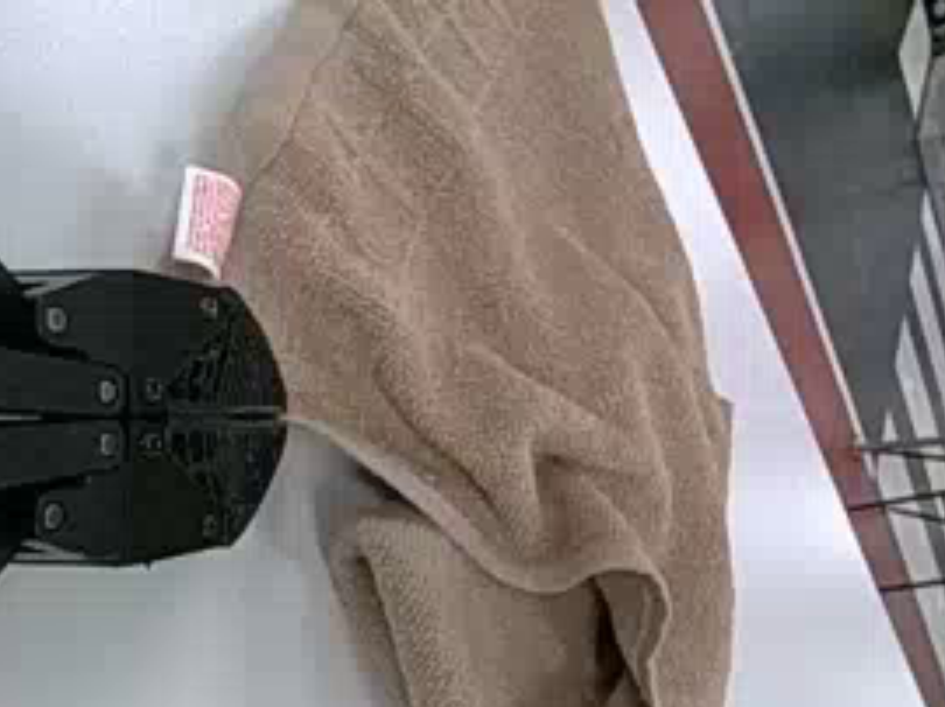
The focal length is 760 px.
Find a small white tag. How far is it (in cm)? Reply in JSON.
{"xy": [211, 190], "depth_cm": 19.8}
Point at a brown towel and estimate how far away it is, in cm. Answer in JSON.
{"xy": [460, 271], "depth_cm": 26.1}
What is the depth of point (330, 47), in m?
0.240
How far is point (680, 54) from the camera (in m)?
2.496
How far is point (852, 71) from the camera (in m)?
4.487
